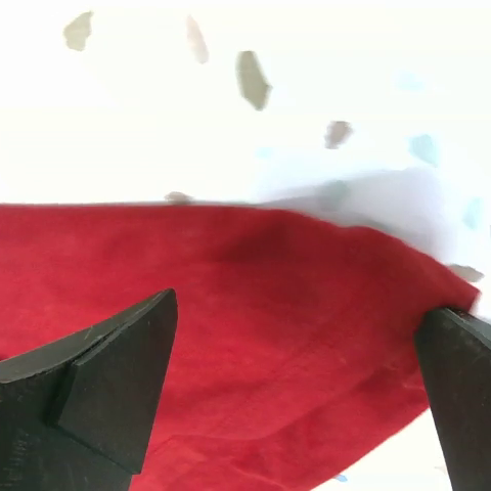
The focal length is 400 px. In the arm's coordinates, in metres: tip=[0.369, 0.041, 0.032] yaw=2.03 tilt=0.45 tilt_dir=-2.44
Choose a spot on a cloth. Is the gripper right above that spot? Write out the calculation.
Cloth: pixel (293, 375)
Spot straight below the gripper: (296, 278)
Offset right in the image ≈ -0.002 m
Offset up in the image ≈ -0.049 m
Image right, in the arm's axes = (cos(yaw), sin(yaw)) = (cos(2.03), sin(2.03)) = (-0.443, 0.896)
Image up, in the arm's axes = (-sin(yaw), cos(yaw)) = (-0.896, -0.443)
Move = offset right × image right + offset up × image up = -0.002 × (-0.443, 0.896) + (-0.049) × (-0.896, -0.443) = (0.045, 0.020) m
Goal = tip + move = (0.369, 0.041) + (0.045, 0.020) = (0.414, 0.061) m
Distance to move = √(0.045² + 0.020²) = 0.049 m
Lined up (within 0.02 m)? 0.049 ≥ 0.02, so no
